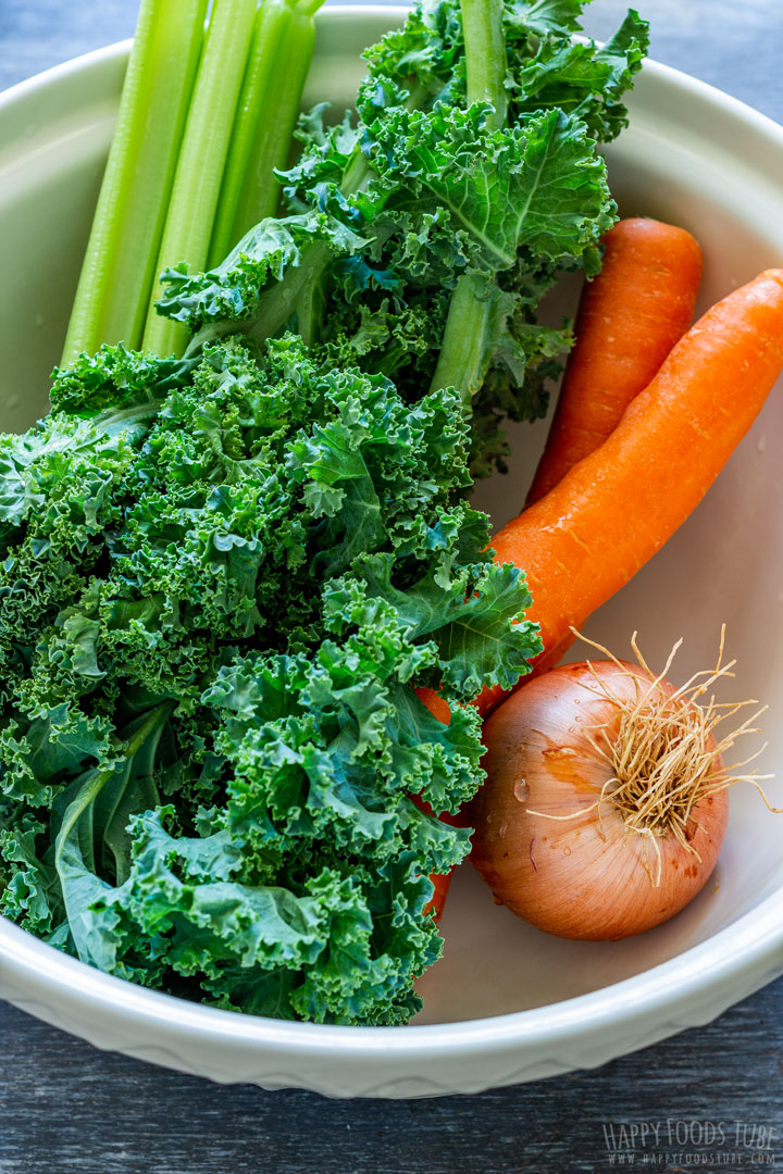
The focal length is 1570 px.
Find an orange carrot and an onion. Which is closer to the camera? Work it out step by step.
Orange carrot: pixel (621, 337), depth: about 50.8 cm
Onion: pixel (604, 798), depth: about 43.4 cm
Comparison: 43.4 < 50.8
Closer: onion
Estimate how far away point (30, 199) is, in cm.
48.9
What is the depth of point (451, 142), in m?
0.42
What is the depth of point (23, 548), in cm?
40.7
